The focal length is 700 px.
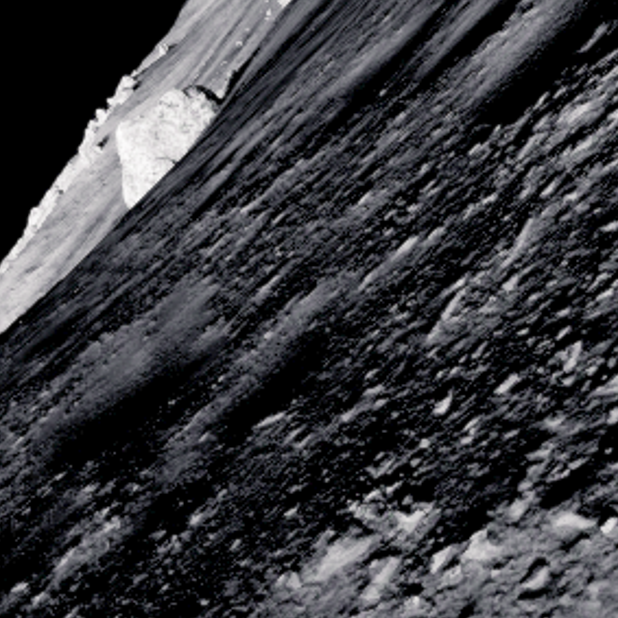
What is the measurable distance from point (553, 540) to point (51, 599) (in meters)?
1.83

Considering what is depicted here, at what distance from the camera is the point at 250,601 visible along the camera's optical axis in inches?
57.9

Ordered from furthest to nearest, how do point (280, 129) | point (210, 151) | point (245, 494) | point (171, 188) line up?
point (171, 188) > point (210, 151) > point (280, 129) > point (245, 494)

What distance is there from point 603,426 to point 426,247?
3.43ft

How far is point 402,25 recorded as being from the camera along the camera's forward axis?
4.81m

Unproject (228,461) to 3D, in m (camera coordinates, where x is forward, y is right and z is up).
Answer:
(2.05, -0.24, -0.42)

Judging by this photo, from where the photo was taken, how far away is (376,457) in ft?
4.92

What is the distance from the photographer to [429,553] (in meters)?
1.19

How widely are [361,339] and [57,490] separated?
200 cm

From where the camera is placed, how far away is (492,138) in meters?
2.24

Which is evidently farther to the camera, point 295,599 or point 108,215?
point 108,215

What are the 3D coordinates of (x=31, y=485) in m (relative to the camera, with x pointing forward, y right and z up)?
(3.64, -1.45, -0.89)

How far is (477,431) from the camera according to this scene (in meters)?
1.32

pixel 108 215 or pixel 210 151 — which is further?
pixel 108 215

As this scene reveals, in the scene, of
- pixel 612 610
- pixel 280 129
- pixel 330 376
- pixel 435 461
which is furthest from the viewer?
pixel 280 129

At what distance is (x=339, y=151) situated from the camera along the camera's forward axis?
3849mm

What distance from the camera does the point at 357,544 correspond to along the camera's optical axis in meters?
1.35

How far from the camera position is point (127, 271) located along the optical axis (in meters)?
6.93

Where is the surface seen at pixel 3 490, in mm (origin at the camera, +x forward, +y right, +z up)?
(3956, -1737, -1000)

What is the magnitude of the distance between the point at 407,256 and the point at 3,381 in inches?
241

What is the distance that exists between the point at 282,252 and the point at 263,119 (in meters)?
3.94

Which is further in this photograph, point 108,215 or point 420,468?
point 108,215

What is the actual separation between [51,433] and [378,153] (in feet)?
8.23
